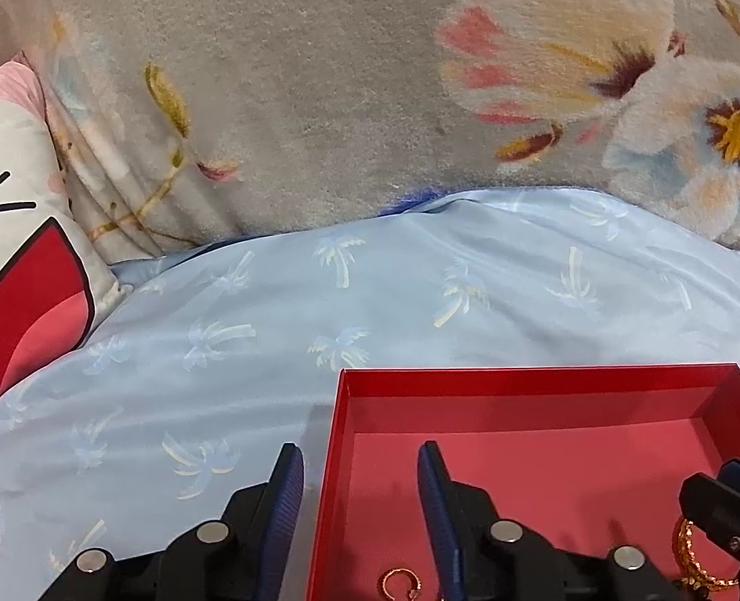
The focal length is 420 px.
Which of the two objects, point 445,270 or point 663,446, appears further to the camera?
point 445,270

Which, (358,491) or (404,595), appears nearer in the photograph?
(404,595)

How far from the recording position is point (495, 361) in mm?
250

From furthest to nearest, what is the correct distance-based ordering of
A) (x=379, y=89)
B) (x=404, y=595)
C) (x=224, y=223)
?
(x=224, y=223) → (x=379, y=89) → (x=404, y=595)

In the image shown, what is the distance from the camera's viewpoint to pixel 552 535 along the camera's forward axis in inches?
6.38

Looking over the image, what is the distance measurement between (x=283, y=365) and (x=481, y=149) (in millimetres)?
222

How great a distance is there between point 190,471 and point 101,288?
0.721 feet

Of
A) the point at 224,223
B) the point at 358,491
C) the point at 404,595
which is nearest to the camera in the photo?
the point at 404,595

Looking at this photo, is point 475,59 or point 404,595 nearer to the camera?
point 404,595

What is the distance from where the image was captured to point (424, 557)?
0.527 ft

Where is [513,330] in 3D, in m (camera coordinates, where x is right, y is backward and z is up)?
(0.094, -0.262, -0.018)

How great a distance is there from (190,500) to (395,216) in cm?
26.3

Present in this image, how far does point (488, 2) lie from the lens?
8.63 inches

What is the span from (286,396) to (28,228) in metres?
0.264

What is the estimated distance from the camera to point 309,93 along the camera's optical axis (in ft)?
0.941

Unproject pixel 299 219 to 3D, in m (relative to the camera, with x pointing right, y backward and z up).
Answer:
(-0.063, -0.367, 0.073)

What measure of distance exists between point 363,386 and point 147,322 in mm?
182

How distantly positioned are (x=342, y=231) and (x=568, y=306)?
188mm

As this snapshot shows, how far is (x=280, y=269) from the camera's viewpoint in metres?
0.325

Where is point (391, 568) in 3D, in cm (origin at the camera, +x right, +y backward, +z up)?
(1.0, -15.7, -11.9)

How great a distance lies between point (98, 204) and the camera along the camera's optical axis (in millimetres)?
386

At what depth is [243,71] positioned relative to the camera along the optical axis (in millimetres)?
274

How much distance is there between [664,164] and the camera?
27.5 centimetres
